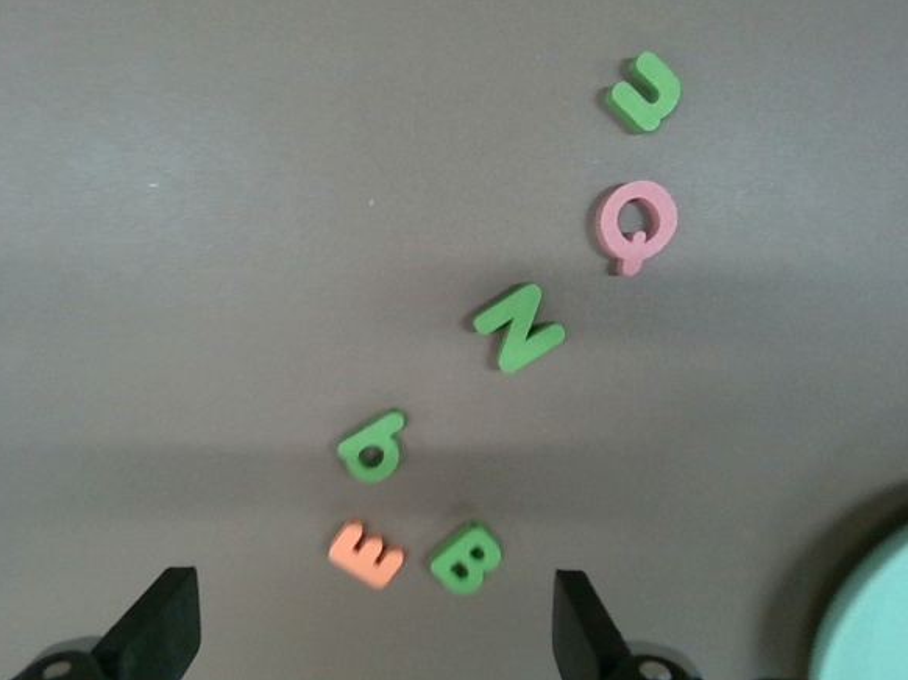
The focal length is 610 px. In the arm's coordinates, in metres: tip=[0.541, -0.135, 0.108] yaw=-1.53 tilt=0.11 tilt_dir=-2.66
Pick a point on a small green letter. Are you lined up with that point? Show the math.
Small green letter: pixel (368, 454)
Spot straight below the gripper: (379, 469)
Gap right in the image ~ -0.004 m
Gap up in the image ~ 0.005 m
Image right, in the arm's axes = (cos(yaw), sin(yaw)) = (cos(-1.53), sin(-1.53)) = (0.041, -0.999)
Image up, in the arm's axes = (-sin(yaw), cos(yaw)) = (0.999, 0.041)
Move = gap right * image right + gap up * image up = -0.004 * (0.041, -0.999) + 0.005 * (0.999, 0.041) = (0.005, 0.004) m
Target = tip + move = (0.541, -0.135) + (0.005, 0.004) = (0.546, -0.131) m
Distance to move = sqrt(0.005**2 + 0.004**2) = 0.006 m
Lined up (within 0.02 m)? 0.006 < 0.02, so yes
